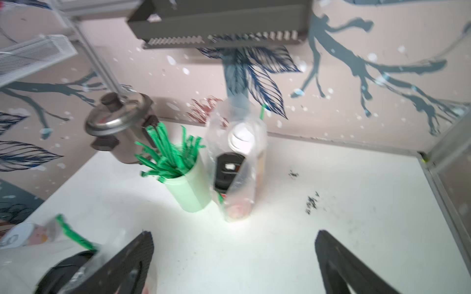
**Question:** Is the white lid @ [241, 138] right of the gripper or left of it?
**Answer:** Right.

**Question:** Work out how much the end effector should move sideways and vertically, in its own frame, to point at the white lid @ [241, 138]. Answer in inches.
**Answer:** Right: 0.5 in; down: 2.5 in.

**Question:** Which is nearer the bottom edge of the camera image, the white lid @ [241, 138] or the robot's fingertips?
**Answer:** The robot's fingertips.

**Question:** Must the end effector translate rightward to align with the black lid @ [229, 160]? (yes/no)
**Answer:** No.

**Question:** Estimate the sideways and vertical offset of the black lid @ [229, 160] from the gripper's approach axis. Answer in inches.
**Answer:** Left: 0.4 in; down: 3.4 in.

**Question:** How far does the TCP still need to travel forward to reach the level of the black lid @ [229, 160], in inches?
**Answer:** 8.7 in.

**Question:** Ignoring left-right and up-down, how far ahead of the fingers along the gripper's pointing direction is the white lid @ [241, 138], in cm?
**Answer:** 27.3 cm.

